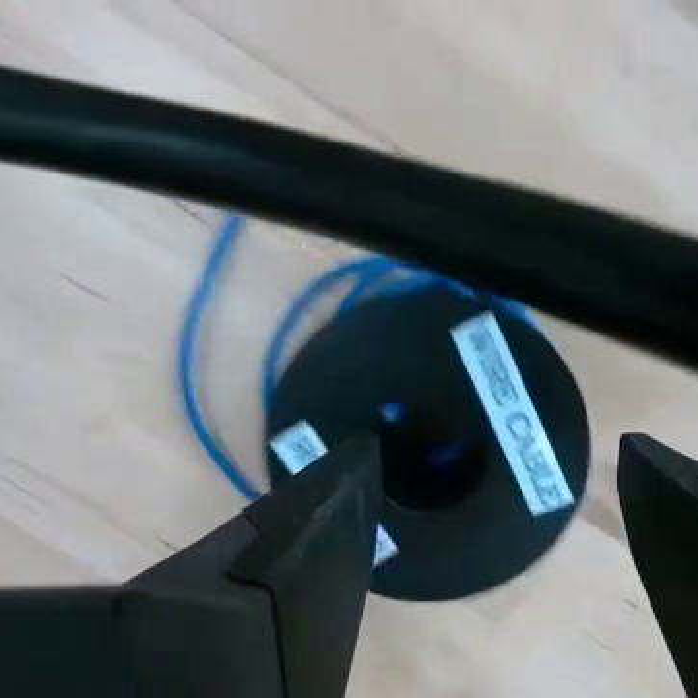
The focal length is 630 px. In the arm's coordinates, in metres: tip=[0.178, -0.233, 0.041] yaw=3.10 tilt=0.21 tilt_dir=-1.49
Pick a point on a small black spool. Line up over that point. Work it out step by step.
Small black spool: at (379, 365)
Spot straight below the gripper: (492, 396)
Error right in the image ≈ -0.025 m
Error up in the image ≈ 0.011 m
Image right, in the arm's axes = (cos(yaw), sin(yaw)) = (cos(3.10), sin(3.10)) = (-0.999, 0.042)
Image up, in the arm's axes = (-sin(yaw), cos(yaw)) = (-0.042, -0.999)
Move = error right · image right + error up · image up = -0.025 · (-0.999, 0.042) + 0.011 · (-0.042, -0.999) = (0.025, -0.012) m
Goal = tip + move = (0.178, -0.233) + (0.025, -0.012) = (0.203, -0.245) m
Distance to move = √(0.025² + (-0.012)²) = 0.028 m
Lined up already (within 0.02 m)? 0.028 ≥ 0.02, so no
